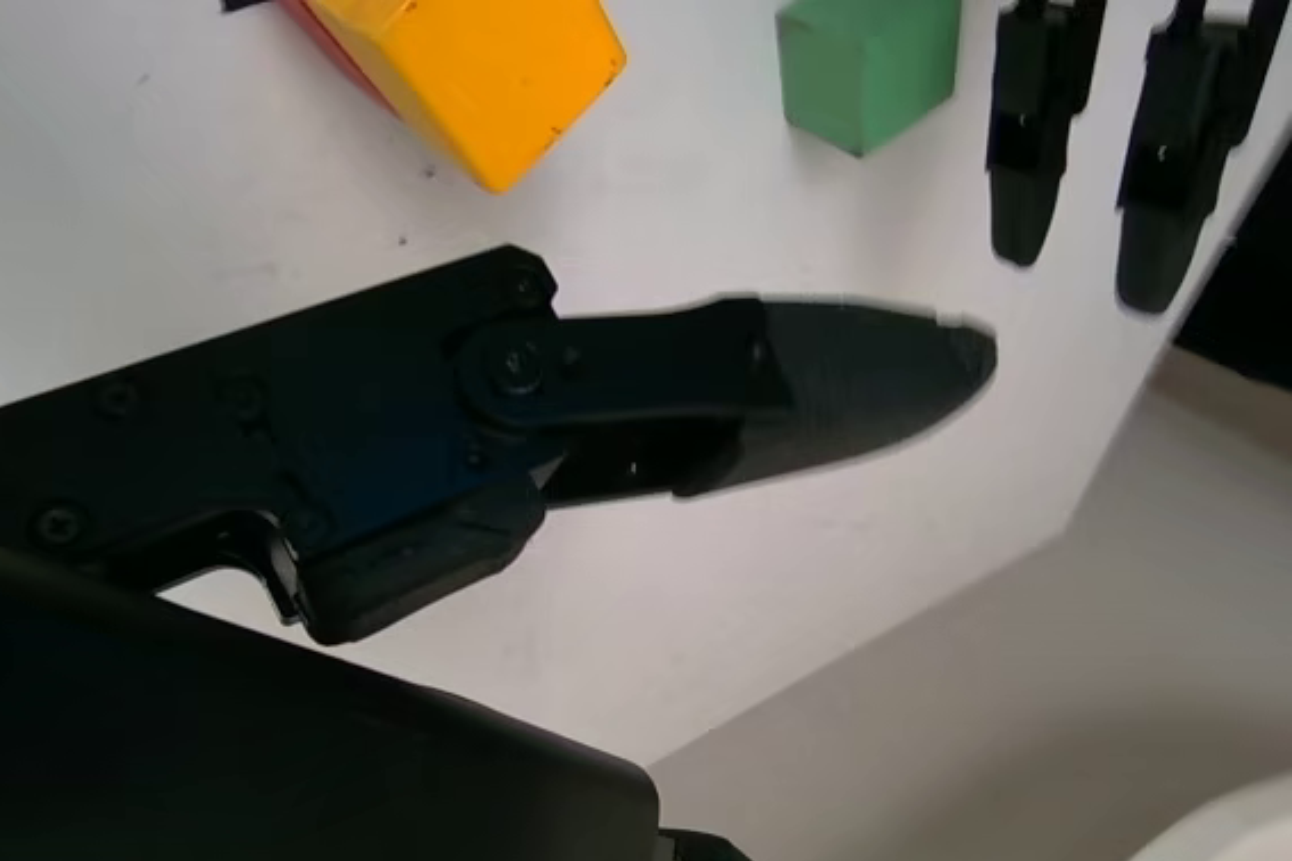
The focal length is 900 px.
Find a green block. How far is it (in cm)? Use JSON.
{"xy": [871, 64], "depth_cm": 31.8}
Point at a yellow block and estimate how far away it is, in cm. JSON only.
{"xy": [497, 78], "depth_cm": 19.7}
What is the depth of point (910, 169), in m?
0.428
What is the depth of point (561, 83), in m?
0.205
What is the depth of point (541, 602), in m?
0.500
